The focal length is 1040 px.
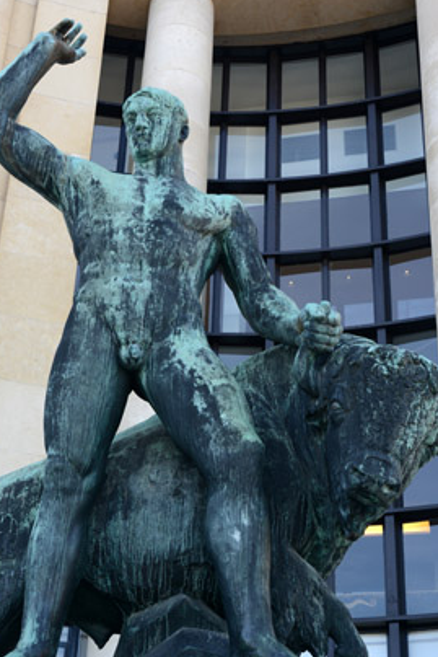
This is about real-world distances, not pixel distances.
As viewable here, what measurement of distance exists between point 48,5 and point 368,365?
18589mm

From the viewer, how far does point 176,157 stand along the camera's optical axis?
509cm

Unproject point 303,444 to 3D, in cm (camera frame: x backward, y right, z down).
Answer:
(-426, 35, 48)

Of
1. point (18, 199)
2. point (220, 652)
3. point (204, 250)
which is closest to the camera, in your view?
point (220, 652)

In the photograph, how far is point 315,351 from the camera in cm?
414

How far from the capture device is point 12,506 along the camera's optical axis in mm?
4430

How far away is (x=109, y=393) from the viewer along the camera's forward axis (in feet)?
14.3

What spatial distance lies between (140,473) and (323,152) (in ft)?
68.8

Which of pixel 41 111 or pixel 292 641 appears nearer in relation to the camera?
pixel 292 641

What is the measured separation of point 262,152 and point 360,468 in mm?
21758

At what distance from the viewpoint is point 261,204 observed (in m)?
24.3

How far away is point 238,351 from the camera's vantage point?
22059mm

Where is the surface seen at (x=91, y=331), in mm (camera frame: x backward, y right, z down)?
(-4437, -546, 14)

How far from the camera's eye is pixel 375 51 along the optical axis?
25.2 m

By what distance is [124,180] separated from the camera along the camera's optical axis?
4.84m

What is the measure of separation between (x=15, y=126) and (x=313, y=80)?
21.7m

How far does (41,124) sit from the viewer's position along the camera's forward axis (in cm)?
1961

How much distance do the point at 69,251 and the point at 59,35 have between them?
1345cm

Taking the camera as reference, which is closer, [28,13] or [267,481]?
[267,481]

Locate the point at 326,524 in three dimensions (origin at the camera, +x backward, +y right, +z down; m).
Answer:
(-4.27, 0.45, 0.81)

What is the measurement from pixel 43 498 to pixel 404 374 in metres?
1.53

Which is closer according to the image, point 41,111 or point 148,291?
point 148,291

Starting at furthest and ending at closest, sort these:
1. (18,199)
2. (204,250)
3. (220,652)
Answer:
(18,199)
(204,250)
(220,652)
